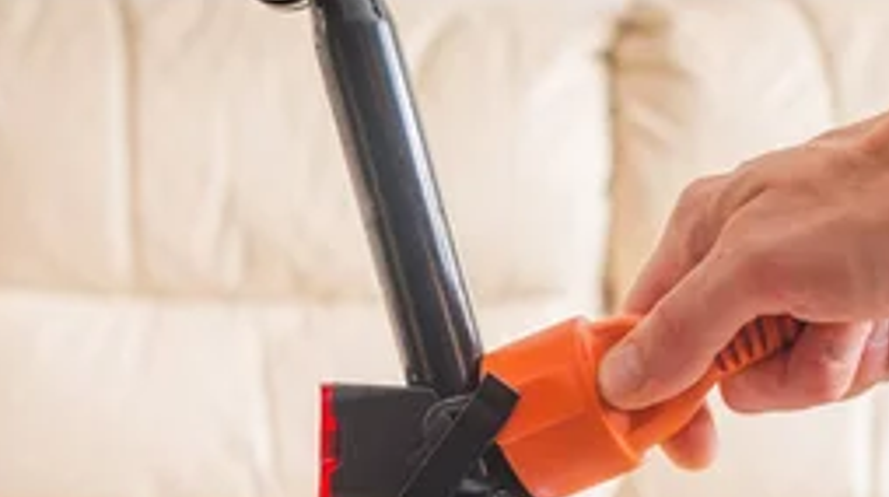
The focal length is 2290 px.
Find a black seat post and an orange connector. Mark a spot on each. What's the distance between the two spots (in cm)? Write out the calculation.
Black seat post: pixel (390, 159), depth ≈ 83.0 cm
Orange connector: pixel (579, 414), depth ≈ 80.9 cm
Offset across the image ≈ 11.6 cm
Depth offset = 83.0 − 80.9 = 2.1 cm
Straight-line distance = √(offset across the image² + depth offset²) = √(11.6² + 2.1²) = 11.8 cm
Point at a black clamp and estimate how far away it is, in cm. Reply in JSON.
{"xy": [442, 477], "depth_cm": 81.7}
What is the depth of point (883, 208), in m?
0.765
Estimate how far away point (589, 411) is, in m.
0.807
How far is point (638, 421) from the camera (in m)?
0.813
